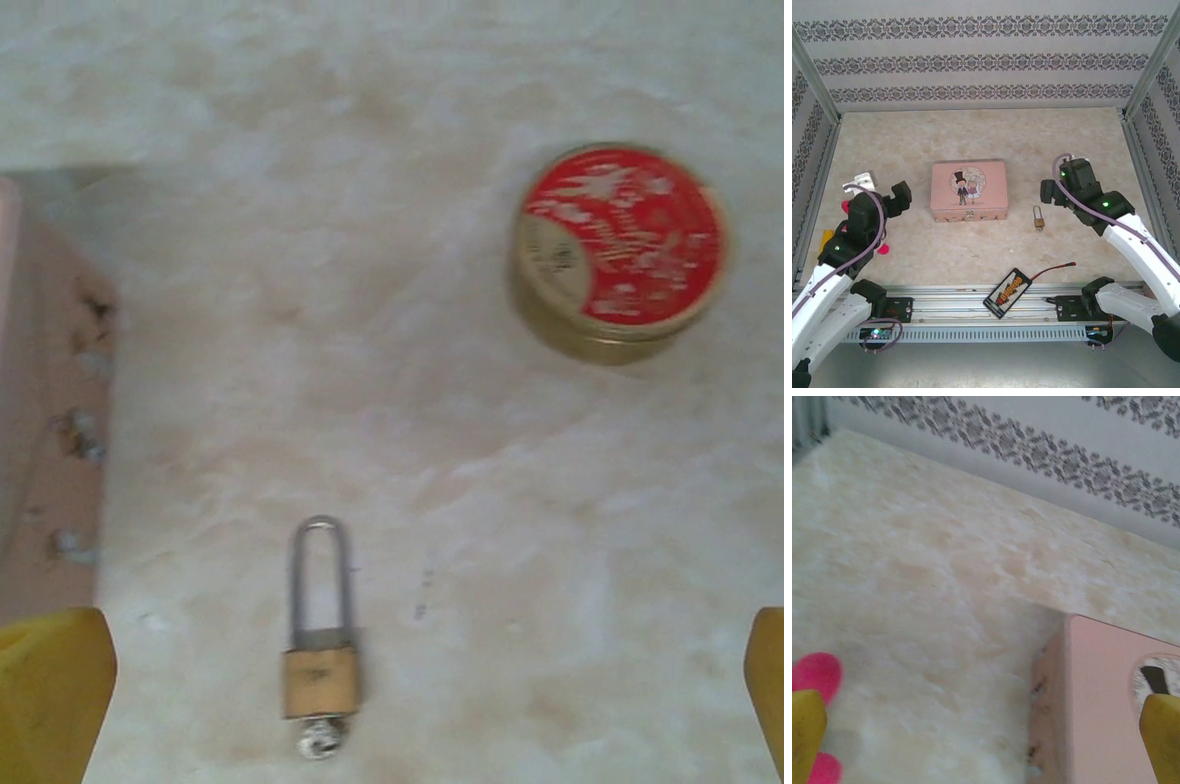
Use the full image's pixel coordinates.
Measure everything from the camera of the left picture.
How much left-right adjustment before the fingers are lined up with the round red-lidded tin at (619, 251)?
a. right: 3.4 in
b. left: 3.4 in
a
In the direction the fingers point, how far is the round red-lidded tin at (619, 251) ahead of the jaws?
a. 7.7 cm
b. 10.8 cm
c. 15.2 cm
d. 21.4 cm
d
